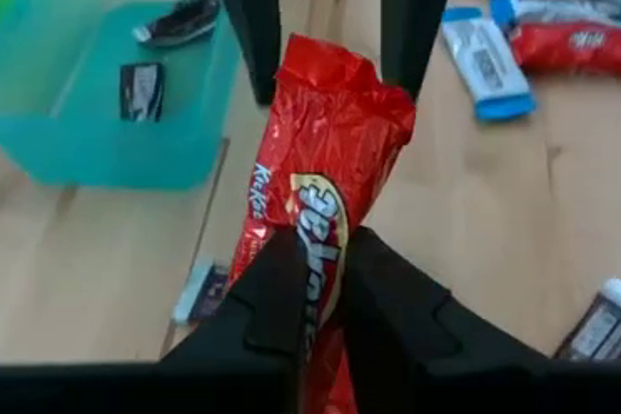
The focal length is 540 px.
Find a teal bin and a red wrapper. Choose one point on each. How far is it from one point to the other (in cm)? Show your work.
Teal bin: pixel (37, 92), depth ≈ 32.5 cm
Red wrapper: pixel (596, 49), depth ≈ 31.5 cm
Offset in the image plane ≈ 33.3 cm
Depth offset = 32.5 − 31.5 = 1.0 cm
Total distance = √(offset in the image plane² + depth offset²) = √(33.3² + 1.0²) = 33.3 cm
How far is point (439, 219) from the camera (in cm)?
27.2
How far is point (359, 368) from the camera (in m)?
0.08
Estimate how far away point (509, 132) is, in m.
0.30
